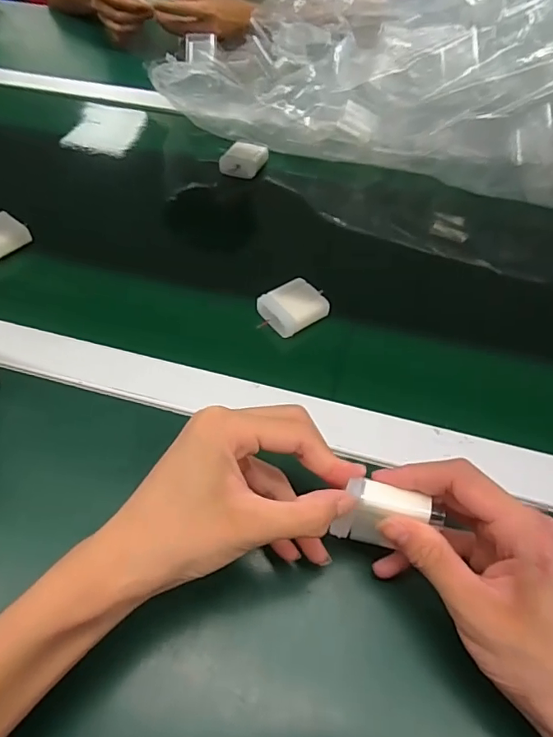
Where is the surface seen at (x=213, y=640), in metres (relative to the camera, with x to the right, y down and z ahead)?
(-0.035, 0.151, 0.271)

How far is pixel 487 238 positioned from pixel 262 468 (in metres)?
0.464

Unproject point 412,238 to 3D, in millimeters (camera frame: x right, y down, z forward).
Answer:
(170, -163, 622)

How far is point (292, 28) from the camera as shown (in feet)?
2.130

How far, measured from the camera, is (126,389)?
14.75 inches

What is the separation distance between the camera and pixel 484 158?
521 millimetres

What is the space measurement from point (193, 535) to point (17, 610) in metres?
0.085

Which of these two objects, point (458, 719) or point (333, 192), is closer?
point (458, 719)

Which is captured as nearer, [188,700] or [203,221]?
[188,700]

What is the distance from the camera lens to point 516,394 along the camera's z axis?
0.665m

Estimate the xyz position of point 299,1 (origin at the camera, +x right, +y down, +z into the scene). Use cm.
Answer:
(3.3, -52.6, 71.5)

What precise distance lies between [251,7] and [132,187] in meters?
1.047

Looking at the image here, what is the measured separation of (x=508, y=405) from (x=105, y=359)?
0.534 m

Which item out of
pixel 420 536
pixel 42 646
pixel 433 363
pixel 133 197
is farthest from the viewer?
pixel 133 197

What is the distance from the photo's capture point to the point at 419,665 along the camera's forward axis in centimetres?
27.0

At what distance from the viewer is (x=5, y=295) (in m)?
0.480

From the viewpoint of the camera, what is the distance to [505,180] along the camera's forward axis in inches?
21.14

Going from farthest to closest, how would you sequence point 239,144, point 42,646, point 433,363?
point 433,363 > point 239,144 > point 42,646

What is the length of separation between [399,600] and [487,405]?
1.501 ft

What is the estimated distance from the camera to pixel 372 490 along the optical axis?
26.3 cm

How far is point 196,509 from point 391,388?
517 millimetres

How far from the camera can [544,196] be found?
0.542 m

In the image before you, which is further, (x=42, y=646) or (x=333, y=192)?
(x=333, y=192)
